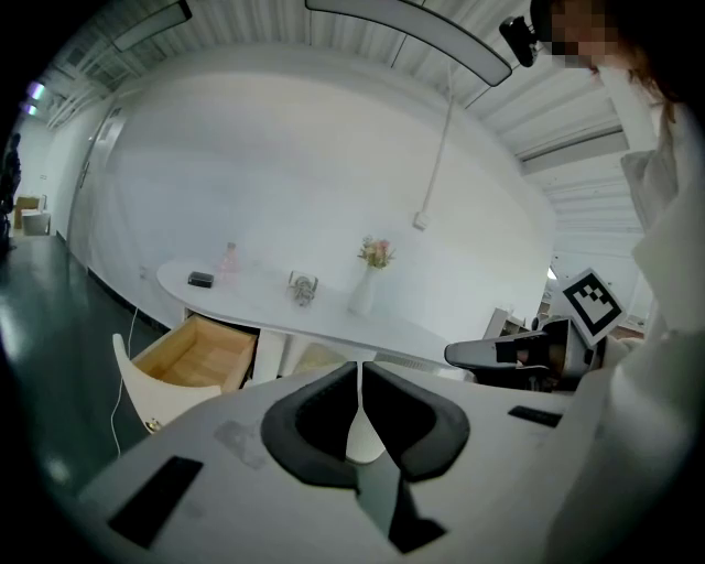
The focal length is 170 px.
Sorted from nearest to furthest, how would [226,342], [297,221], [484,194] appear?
[226,342]
[297,221]
[484,194]

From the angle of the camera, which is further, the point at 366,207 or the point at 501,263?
the point at 501,263

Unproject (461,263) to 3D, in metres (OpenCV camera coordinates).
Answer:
(0.740, -0.120, 1.045)

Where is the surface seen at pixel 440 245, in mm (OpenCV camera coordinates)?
(551, -233, 997)

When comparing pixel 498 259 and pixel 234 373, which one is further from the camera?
pixel 498 259

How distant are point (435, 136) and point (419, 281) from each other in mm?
1044

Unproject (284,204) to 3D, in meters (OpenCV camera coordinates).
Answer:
(-0.380, -0.416, 0.817)

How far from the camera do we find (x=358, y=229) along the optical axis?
0.904 m

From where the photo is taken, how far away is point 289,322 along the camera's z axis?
1.283ft

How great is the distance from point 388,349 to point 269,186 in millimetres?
972

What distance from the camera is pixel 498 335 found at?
3.533 ft

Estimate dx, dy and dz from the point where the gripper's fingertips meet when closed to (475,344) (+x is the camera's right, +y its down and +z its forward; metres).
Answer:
(0.116, 0.012, 0.034)

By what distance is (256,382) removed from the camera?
465 mm

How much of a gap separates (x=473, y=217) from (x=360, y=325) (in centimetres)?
113.0

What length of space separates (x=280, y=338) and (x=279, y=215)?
649mm

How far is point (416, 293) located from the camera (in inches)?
40.14

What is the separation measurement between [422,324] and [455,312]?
0.936 ft

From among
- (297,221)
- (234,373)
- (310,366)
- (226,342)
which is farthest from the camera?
(297,221)

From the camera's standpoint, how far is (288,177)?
31.27 inches

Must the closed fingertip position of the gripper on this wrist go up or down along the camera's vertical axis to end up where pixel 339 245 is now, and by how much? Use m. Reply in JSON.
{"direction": "up", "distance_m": 0.251}

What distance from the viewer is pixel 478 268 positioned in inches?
42.48

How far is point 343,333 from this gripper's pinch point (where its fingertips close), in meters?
0.348

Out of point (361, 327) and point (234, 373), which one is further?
point (361, 327)

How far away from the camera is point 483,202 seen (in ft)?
3.313

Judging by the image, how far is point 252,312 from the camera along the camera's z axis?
36.0 cm

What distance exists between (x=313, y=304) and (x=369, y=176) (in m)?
0.777

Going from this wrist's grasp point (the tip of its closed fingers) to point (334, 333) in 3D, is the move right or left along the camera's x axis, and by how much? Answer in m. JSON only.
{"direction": "left", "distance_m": 0.062}
